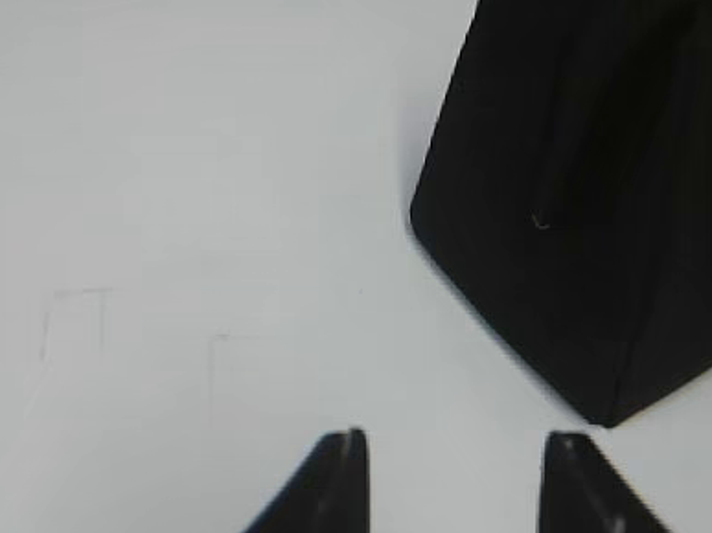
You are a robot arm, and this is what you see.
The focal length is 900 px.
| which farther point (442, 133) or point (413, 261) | point (413, 261) |
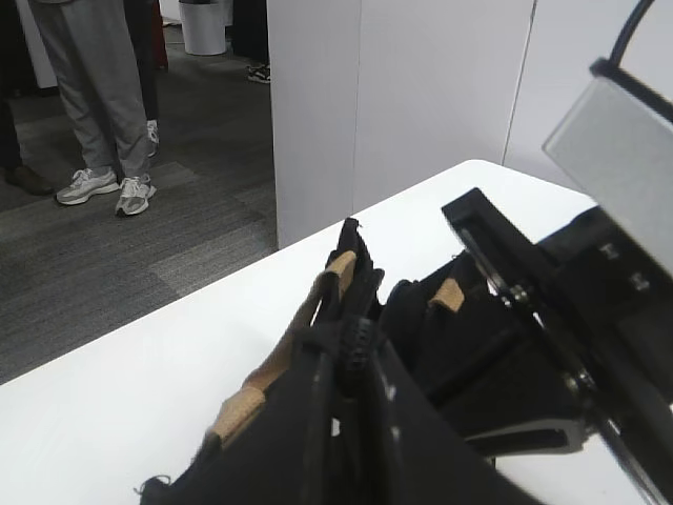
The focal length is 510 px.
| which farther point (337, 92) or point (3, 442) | point (337, 92) |
